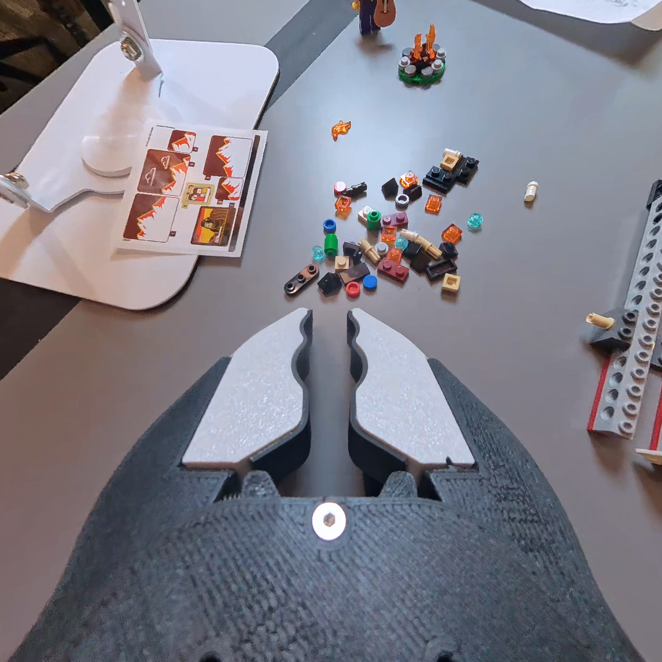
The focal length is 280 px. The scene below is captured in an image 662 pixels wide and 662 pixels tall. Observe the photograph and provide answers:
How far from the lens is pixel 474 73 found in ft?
0.632

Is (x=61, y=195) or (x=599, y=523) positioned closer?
(x=599, y=523)

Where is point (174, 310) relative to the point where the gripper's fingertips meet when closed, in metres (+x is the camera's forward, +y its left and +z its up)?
(0.021, 0.093, 0.004)

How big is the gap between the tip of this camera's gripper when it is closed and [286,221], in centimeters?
7.3

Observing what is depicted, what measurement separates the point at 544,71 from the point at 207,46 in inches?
9.94

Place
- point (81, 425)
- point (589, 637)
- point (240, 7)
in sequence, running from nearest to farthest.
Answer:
1. point (589, 637)
2. point (81, 425)
3. point (240, 7)

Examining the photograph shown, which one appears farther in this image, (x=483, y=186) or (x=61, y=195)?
(x=61, y=195)

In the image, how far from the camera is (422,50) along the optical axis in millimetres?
192

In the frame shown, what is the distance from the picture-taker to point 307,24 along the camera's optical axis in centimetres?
22.6

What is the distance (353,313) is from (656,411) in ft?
0.473

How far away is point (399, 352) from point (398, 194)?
0.120 m

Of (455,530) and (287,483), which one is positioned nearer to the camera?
(455,530)

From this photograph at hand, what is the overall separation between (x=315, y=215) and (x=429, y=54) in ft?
0.460

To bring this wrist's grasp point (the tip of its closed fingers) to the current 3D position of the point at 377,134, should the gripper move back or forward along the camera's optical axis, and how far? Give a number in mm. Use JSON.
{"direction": "forward", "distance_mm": 43}

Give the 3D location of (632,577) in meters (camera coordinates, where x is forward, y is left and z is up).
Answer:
(0.111, -0.120, -0.098)

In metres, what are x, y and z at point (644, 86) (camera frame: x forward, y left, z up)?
(0.175, -0.197, 0.154)

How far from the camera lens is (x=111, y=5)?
18.5 cm

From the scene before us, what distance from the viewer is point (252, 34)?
0.229 m

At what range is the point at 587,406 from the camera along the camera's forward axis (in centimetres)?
12.9

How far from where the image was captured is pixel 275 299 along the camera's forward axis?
161 mm

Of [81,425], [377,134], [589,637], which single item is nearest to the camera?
[589,637]

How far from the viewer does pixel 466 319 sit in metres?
0.147

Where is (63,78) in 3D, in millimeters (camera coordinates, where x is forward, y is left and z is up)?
(237, 228, 215)

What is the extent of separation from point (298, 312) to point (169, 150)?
0.163 m

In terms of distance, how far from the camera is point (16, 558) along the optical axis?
0.136 metres

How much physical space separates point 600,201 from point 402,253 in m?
0.115

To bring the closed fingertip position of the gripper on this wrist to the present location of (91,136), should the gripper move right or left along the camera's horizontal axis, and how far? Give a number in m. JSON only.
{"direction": "left", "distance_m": 0.168}
